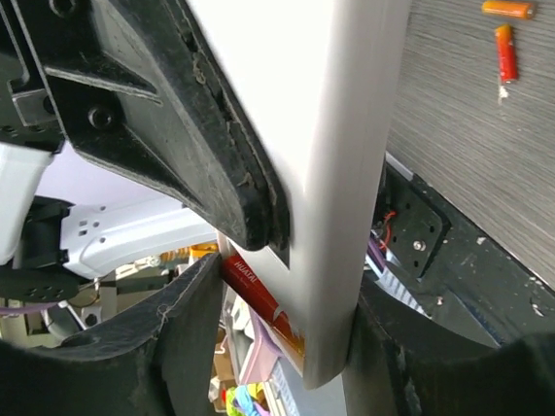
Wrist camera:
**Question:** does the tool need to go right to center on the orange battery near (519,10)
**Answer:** Yep.

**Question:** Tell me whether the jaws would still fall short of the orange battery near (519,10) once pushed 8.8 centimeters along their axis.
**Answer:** Yep.

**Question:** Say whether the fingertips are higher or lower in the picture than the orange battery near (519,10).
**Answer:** Lower.

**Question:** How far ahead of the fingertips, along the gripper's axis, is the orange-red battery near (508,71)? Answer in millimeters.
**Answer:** 194 millimeters.

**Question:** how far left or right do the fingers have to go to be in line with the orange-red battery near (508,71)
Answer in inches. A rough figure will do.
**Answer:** Right by 6 inches.

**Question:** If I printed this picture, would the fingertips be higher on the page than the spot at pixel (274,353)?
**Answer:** Yep.

